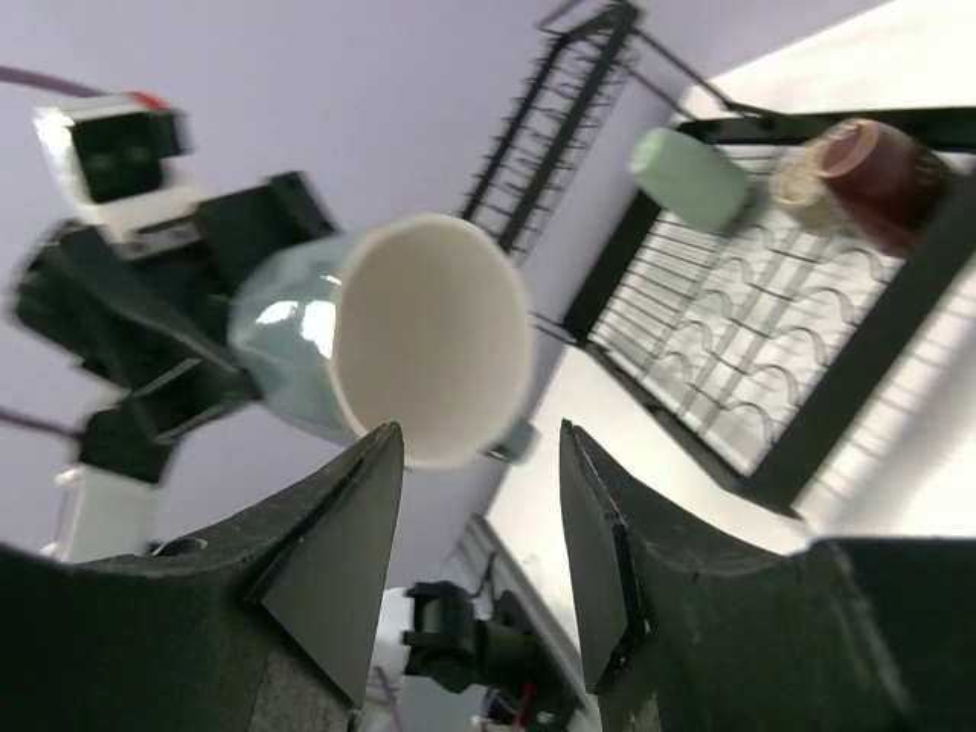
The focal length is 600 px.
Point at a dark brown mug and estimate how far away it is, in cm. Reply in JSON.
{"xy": [886, 179], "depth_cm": 37.3}
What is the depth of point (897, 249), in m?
0.411
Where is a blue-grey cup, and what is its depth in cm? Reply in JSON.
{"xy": [398, 321], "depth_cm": 21.0}
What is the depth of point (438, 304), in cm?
21.3
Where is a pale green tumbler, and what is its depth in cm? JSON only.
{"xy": [687, 176], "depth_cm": 57.1}
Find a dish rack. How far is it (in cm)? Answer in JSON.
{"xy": [784, 349], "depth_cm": 48.6}
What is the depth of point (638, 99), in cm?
89.5
